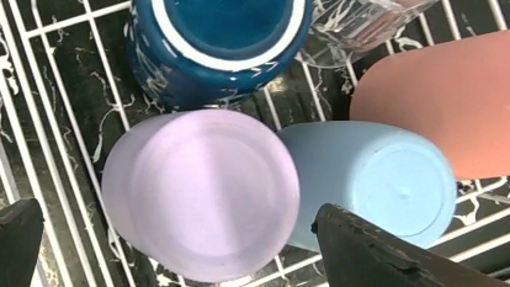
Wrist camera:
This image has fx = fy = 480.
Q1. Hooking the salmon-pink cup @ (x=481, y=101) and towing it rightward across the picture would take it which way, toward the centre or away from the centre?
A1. away from the centre

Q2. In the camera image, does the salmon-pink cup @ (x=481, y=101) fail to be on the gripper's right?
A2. no

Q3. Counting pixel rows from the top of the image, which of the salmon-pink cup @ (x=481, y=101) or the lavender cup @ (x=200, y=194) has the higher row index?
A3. the lavender cup

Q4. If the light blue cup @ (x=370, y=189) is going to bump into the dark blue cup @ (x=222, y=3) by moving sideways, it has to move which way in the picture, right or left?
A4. left

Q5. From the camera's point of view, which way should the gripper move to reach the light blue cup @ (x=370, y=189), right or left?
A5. right

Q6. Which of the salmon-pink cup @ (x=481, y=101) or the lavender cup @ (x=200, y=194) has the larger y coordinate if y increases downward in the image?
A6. the lavender cup

